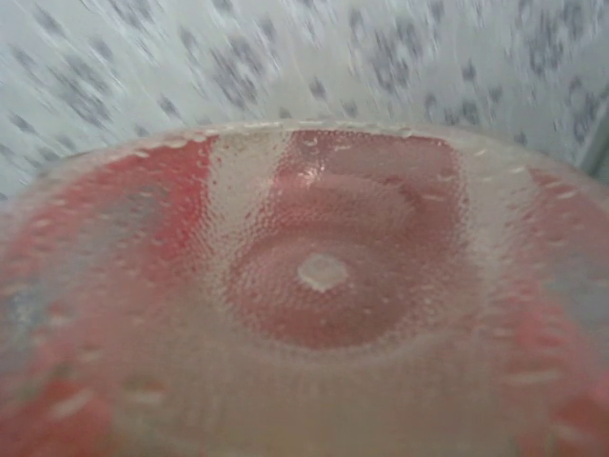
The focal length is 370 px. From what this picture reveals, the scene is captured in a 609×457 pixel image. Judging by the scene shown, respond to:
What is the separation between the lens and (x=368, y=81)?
28.1 cm

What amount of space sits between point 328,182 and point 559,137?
27.5 centimetres

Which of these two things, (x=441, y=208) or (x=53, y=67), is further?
(x=53, y=67)

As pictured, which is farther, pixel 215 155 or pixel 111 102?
pixel 111 102

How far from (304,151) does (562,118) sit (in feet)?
0.885

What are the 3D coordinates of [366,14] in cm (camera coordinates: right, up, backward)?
(4.2, 14.6, -25.1)

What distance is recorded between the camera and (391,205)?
15.7cm

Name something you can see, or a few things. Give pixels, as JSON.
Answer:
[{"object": "red-labelled bottle", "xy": [324, 276]}]

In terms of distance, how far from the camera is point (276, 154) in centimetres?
16.2

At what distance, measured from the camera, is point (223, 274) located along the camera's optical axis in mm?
138

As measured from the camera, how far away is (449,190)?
0.154 metres

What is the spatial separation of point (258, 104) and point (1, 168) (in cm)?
22.7

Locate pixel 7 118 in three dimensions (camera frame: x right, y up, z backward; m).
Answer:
(-0.230, 0.085, -0.284)

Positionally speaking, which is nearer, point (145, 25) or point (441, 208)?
point (441, 208)

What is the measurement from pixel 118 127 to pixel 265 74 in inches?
4.92

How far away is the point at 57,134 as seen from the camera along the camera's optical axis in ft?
0.968

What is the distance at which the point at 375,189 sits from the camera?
0.160 metres

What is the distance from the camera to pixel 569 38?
0.882 feet
